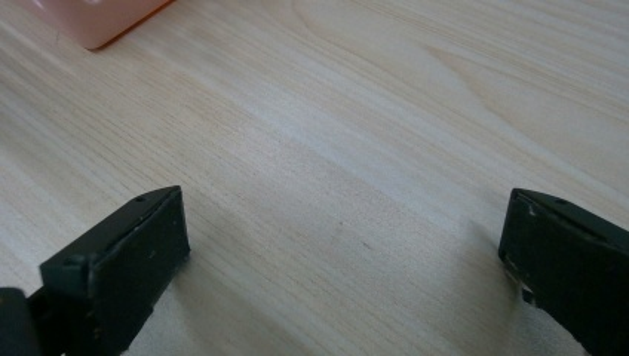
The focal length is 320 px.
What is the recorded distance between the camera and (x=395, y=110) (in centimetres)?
12.5

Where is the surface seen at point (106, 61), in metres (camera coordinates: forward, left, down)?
(0.134, 0.087, -0.049)

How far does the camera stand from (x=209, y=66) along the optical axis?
134mm

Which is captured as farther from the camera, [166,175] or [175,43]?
[175,43]

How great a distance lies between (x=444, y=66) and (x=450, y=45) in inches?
0.50

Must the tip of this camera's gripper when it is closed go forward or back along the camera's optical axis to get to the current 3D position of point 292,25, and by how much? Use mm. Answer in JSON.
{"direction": "forward", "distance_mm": 33}

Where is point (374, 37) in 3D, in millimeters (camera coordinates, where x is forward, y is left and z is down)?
(142, -27, -62)

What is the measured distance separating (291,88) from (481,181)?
0.260ft

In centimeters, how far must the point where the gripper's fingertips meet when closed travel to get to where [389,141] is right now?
3.0

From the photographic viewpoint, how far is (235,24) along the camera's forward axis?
146 millimetres

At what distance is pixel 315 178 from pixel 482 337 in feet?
0.23

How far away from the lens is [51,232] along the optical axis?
4.02 inches

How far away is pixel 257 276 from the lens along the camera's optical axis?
97 mm

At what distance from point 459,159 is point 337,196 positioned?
4.7 cm

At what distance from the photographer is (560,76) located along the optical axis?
132 mm

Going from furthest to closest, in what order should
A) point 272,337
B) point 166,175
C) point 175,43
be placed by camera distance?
point 175,43
point 166,175
point 272,337

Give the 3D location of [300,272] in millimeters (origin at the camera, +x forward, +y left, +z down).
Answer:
(98, 4, 28)

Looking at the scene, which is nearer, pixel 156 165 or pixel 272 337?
pixel 272 337

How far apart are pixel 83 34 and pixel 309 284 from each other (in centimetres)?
13.1

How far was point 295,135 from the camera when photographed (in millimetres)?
120

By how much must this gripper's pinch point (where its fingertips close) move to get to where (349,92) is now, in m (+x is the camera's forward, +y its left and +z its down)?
(0.016, -0.005, -0.043)

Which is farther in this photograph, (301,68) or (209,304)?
(301,68)

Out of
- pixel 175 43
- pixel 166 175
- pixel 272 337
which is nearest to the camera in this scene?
pixel 272 337

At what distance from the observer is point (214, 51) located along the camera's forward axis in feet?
0.45

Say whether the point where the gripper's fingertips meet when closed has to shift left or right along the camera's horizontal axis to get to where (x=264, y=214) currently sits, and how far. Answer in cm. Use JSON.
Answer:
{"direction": "left", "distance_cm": 2.5}

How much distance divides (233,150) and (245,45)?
0.05m

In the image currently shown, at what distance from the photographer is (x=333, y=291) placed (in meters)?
0.10
